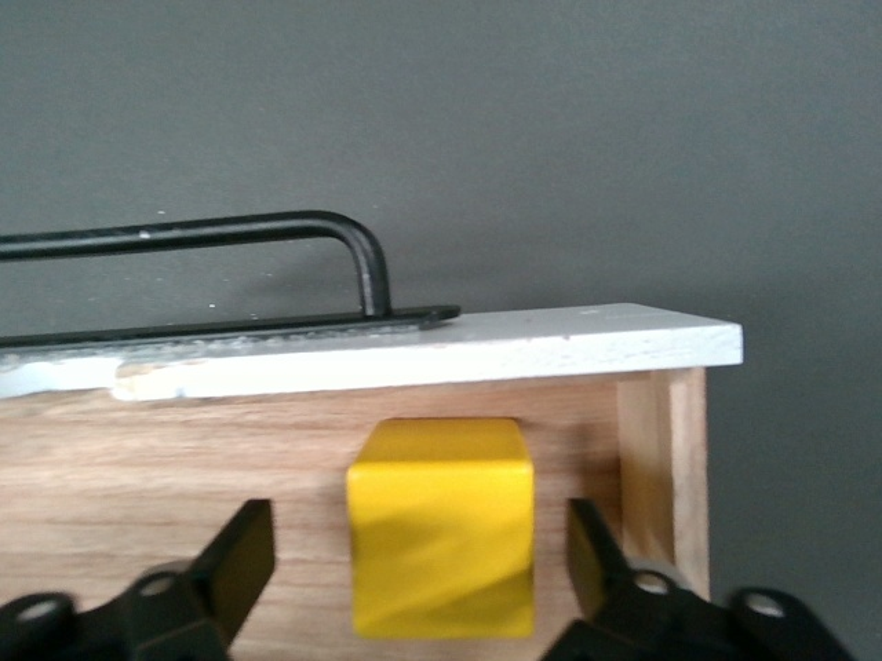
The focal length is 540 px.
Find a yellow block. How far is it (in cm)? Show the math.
Pixel: (438, 489)
Edge pixels: (352, 528), (532, 528)
Size in the image = 532 - 352 = 180 px
Actual size ≈ 4.8 cm
Depth = focal length × actual size / size in the image = 540 × 4.8 / 180 = 14.4 cm
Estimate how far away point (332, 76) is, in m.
0.28
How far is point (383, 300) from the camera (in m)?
0.15
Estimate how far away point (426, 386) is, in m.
0.18
